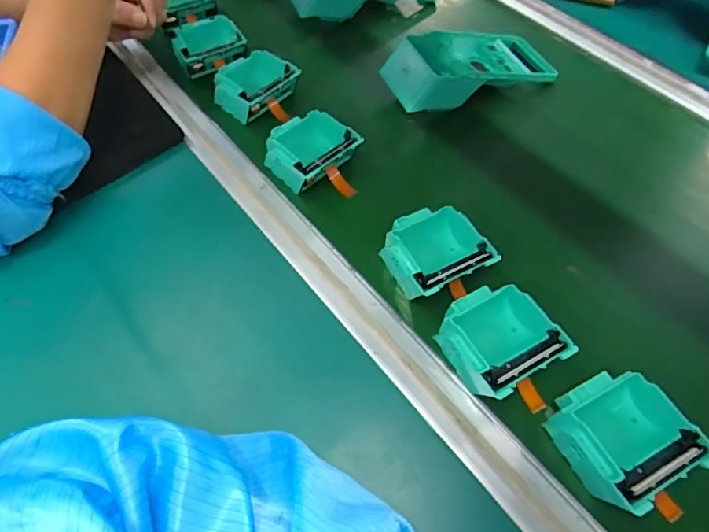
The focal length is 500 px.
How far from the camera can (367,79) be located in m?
0.581

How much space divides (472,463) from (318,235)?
22.9 cm

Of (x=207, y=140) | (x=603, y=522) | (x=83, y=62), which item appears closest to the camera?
(x=603, y=522)

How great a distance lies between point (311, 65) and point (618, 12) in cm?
39.5

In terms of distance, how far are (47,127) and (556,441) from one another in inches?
18.32

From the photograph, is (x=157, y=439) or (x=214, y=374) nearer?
(x=157, y=439)

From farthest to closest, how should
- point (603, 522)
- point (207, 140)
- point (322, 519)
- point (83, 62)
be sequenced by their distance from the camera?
point (207, 140)
point (83, 62)
point (603, 522)
point (322, 519)

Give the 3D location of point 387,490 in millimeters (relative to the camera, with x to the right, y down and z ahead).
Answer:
(22, 149, 330)

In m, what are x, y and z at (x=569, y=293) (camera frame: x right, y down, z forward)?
(0.180, 0.023, 0.415)

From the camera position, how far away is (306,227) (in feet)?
1.504

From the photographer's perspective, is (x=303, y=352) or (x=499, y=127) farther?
(x=499, y=127)

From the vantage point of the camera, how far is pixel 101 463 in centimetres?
24.4

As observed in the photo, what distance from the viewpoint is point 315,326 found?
0.402 metres

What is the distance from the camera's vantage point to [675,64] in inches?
22.95

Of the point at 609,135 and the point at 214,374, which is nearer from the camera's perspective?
the point at 214,374

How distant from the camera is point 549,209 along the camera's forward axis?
45.3cm

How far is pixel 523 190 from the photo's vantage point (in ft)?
1.544

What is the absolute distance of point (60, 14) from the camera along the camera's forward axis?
40.4cm

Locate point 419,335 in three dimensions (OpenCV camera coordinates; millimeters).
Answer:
(52, 56, 401)

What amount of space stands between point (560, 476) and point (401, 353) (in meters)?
0.139

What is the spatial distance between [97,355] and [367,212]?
261 millimetres

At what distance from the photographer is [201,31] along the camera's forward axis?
578 millimetres

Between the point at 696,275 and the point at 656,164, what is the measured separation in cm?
16.0
